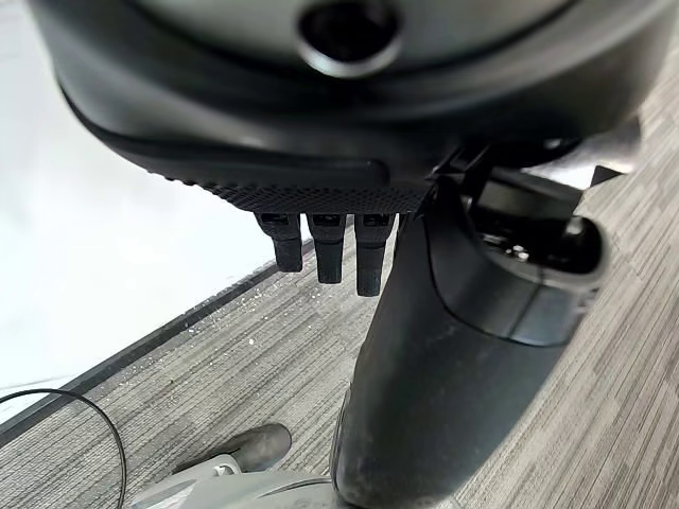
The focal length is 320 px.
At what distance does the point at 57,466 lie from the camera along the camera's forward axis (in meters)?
0.47

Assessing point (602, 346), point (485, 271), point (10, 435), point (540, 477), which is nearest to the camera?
point (485, 271)

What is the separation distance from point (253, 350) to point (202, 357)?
0.276ft

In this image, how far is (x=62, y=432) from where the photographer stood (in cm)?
48.1

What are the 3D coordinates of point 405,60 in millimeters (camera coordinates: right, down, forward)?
(7, -27, 42)

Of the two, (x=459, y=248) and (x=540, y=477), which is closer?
(x=459, y=248)

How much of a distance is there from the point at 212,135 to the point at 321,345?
60.9 centimetres

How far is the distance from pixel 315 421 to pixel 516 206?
623 millimetres

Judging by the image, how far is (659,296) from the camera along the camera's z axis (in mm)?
1075

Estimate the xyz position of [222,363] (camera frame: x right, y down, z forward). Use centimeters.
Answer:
(-23.4, 16.9, 56.7)

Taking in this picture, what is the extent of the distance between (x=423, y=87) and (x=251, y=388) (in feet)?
2.00

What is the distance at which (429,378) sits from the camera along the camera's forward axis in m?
0.06

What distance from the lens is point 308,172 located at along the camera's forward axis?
5.7 cm

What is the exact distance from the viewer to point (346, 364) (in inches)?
25.16

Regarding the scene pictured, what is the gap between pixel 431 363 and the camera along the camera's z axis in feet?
0.21

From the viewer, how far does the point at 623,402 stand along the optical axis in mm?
861

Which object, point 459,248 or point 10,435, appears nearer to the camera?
point 459,248

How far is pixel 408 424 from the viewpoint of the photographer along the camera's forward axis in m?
0.07

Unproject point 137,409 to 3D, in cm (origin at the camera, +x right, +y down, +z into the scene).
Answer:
(-34.9, 22.9, 51.6)

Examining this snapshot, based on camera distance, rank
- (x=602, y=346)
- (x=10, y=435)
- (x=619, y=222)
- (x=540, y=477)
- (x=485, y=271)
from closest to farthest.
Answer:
(x=485, y=271) < (x=10, y=435) < (x=540, y=477) < (x=602, y=346) < (x=619, y=222)

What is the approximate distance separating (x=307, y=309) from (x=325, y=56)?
61.3 cm

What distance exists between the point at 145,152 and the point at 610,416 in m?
1.11

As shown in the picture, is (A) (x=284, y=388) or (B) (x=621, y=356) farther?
(B) (x=621, y=356)
